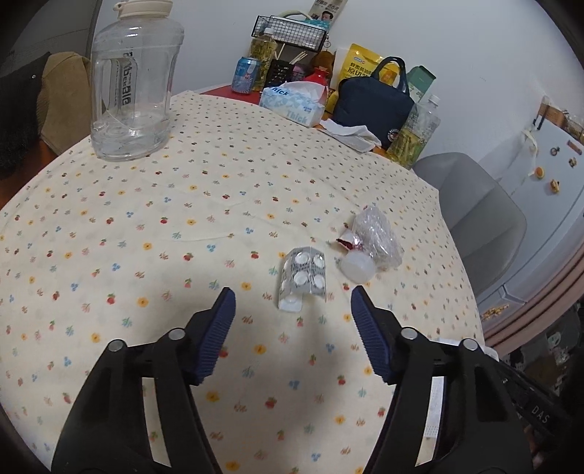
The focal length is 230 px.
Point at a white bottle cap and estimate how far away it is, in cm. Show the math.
Pixel: (358, 269)
Edges: (346, 277), (370, 255)
Span in the image = √((370 - 346)² + (277 - 255)²) = 33 px
Real span ≈ 3.0 cm
Distance = focal length × real span / span in the image = 230 × 3.0 / 33 = 20.9 cm
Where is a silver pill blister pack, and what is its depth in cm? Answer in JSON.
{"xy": [303, 277], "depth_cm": 15.6}
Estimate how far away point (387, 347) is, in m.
0.07
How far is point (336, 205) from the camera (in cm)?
28.7
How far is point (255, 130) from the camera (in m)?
0.37
